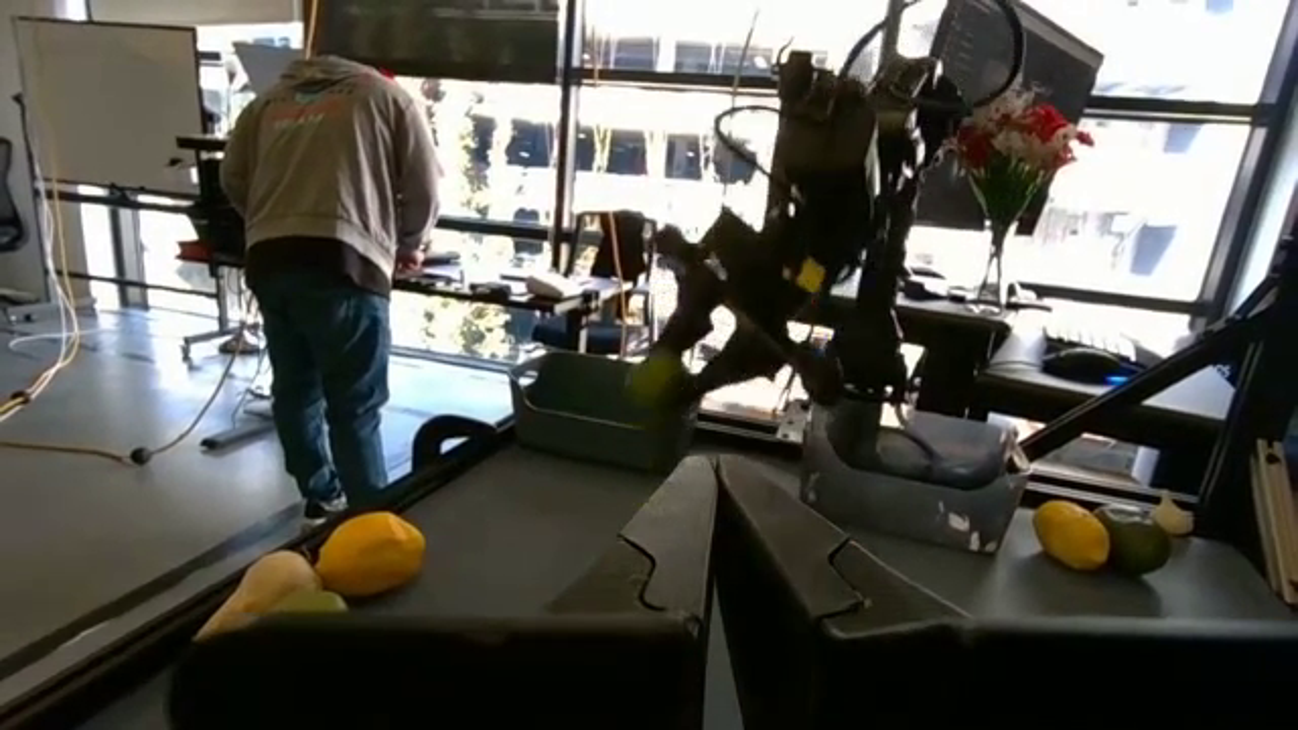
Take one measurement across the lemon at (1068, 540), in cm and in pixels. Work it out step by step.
Physical size ≈ 4.9 cm
Opposite edges: (1057, 560), (1086, 511)
Size in the image = √((1086 - 1057)² + (560 - 511)²) = 57 px
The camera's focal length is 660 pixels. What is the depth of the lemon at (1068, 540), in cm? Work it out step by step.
Depth = focal length · physical size / size in the image = 660 · 4.9 / 57 = 56.7 cm
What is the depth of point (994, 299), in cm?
120.7
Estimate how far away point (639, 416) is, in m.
0.784
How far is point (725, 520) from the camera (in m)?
0.086
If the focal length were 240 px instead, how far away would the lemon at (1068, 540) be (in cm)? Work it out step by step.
Depth = focal length · physical size / size in the image = 240 · 4.9 / 57 = 20.6 cm
